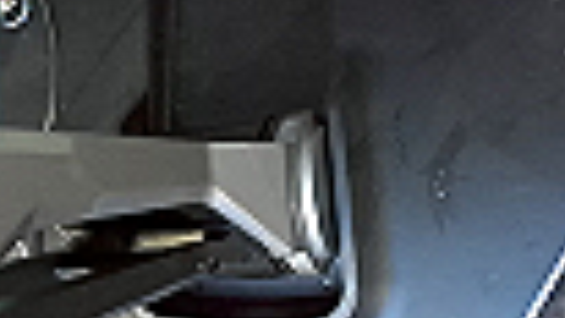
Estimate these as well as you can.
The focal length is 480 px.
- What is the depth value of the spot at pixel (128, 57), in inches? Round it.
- It's roughly 19 in from the lens.
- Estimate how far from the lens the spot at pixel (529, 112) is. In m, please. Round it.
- Estimated at 0.36 m.
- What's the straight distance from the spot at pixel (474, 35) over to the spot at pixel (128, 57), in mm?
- That's roughly 324 mm.
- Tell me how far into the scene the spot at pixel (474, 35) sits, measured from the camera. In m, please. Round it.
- 0.38 m from the camera.
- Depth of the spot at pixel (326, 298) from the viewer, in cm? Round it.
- Depth: 42 cm.
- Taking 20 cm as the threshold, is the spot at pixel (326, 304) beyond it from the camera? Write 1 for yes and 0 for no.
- 1
